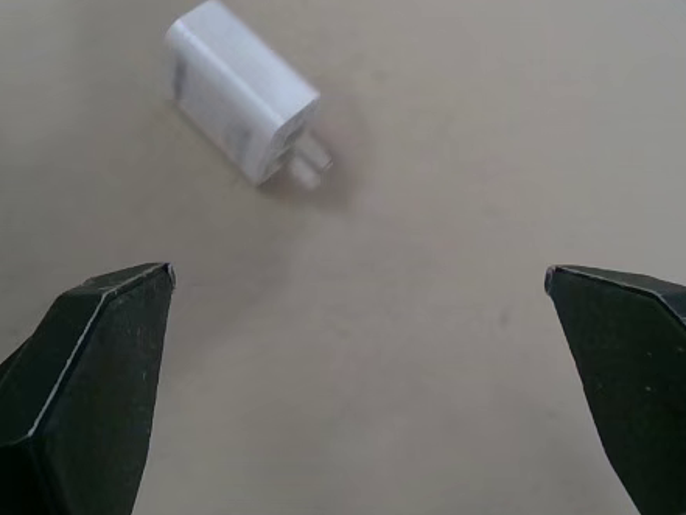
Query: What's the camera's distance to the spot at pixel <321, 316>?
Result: Approximately 188 mm
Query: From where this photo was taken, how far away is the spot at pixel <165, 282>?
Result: Approximately 98 mm
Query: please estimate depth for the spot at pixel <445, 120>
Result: Approximately 240 mm
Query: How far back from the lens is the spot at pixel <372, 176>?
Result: Approximately 218 mm
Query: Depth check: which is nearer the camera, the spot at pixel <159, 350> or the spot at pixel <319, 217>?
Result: The spot at pixel <159, 350>
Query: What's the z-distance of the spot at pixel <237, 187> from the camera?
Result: Approximately 200 mm
